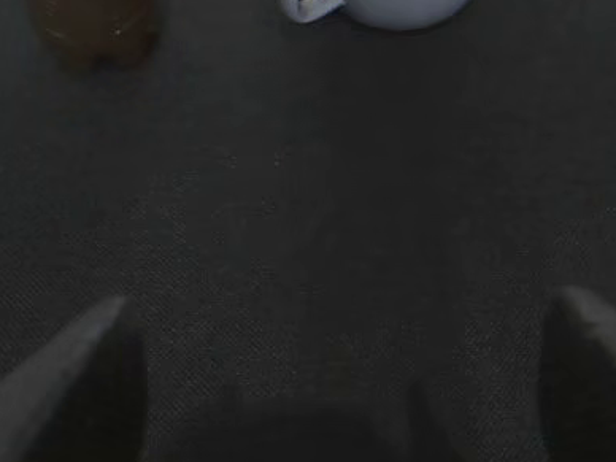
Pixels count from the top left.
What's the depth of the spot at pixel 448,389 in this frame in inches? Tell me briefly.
The spot at pixel 448,389 sits 11 inches from the camera.
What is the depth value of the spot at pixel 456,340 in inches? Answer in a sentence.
From where the picture was taken, the spot at pixel 456,340 is about 12 inches away.
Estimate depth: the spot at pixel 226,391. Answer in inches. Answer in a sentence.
The distance between the lens and the spot at pixel 226,391 is 11 inches.
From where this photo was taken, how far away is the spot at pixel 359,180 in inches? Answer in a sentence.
The camera's distance to the spot at pixel 359,180 comes out to 13 inches.
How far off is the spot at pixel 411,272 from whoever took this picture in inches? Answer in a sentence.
The distance between the lens and the spot at pixel 411,272 is 12 inches.
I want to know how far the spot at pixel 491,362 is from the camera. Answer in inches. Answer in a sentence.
The camera depth at the spot at pixel 491,362 is 11 inches.
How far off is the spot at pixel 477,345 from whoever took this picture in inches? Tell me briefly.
The spot at pixel 477,345 sits 12 inches from the camera.
